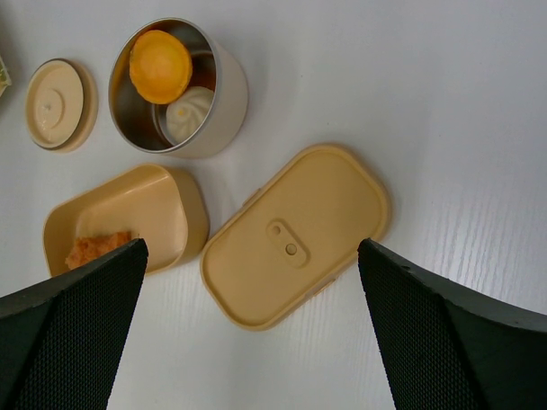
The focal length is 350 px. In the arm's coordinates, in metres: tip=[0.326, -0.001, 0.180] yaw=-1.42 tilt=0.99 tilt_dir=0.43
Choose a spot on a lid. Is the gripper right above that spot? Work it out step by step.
Lid: at (295, 235)
Spot straight below the gripper: (325, 231)
Offset right in the picture ≈ -0.026 m
Offset up in the picture ≈ -0.004 m
Picture right, in the arm's axes = (cos(yaw), sin(yaw)) = (cos(-1.42), sin(-1.42)) = (0.150, -0.989)
Picture up, in the arm's axes = (-sin(yaw), cos(yaw)) = (0.989, 0.150)
Move = offset right × picture right + offset up × picture up = -0.026 × (0.150, -0.989) + (-0.004) × (0.989, 0.150) = (-0.008, 0.025) m
Target = tip + move = (0.326, -0.001) + (-0.008, 0.025) = (0.318, 0.024) m
Distance to move = √((-0.008)² + 0.025²) = 0.026 m
Lined up (within 0.02 m)? 0.026 ≥ 0.02, so no
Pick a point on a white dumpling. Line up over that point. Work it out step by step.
White dumpling: at (190, 115)
Spot straight below the gripper: (325, 231)
Offset right in the picture ≈ -0.111 m
Offset up in the picture ≈ 0.101 m
Picture right, in the arm's axes = (cos(yaw), sin(yaw)) = (cos(-1.42), sin(-1.42)) = (0.150, -0.989)
Picture up, in the arm's axes = (-sin(yaw), cos(yaw)) = (0.989, 0.150)
Move = offset right × picture right + offset up × picture up = -0.111 × (0.150, -0.989) + 0.101 × (0.989, 0.150) = (0.083, 0.125) m
Target = tip + move = (0.326, -0.001) + (0.083, 0.125) = (0.409, 0.124) m
Distance to move = √(0.083² + 0.125²) = 0.150 m
Lined up before the move (within 0.02 m)? 0.150 ≥ 0.02, so no
